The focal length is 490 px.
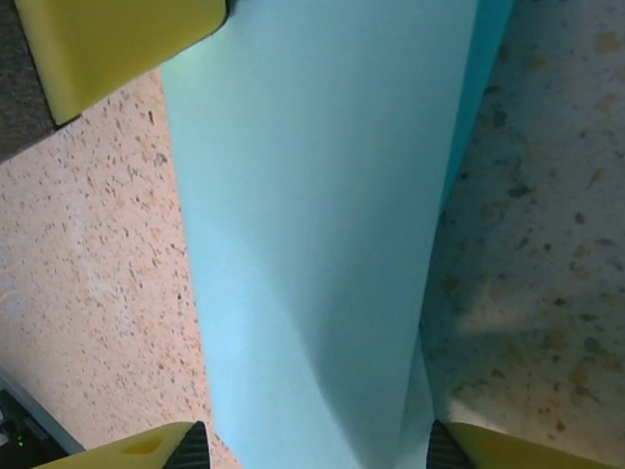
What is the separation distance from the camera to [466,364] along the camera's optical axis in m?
0.096

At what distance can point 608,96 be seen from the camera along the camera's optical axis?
66 millimetres

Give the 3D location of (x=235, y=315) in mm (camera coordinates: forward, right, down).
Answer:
(145, -23, 24)

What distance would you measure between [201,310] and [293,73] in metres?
0.087

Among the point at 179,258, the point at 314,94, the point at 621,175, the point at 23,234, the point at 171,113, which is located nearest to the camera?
the point at 621,175

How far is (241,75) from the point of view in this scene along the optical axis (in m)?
0.109

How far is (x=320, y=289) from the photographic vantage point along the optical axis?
0.380 ft

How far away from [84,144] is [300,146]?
0.347ft

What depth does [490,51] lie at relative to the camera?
0.074 metres

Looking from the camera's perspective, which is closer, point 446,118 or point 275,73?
point 446,118

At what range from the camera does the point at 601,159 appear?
6.9 cm

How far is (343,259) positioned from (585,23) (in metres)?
0.061

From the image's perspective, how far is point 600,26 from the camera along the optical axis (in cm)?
6.4

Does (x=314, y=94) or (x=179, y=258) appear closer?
(x=314, y=94)

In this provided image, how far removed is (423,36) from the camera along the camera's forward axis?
79 mm

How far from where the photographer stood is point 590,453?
8.4 centimetres

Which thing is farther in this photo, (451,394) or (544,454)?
(451,394)

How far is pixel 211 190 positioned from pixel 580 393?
97 mm

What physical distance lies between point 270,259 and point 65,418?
0.316 m

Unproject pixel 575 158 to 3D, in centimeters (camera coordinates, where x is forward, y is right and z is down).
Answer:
(7.1, 3.8, -1.1)

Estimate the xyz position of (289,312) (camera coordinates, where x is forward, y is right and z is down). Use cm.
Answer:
(12.7, -0.6, 2.0)

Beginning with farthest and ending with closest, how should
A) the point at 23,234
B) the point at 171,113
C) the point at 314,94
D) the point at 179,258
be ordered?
the point at 23,234, the point at 179,258, the point at 171,113, the point at 314,94

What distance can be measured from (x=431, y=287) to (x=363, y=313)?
1.9cm
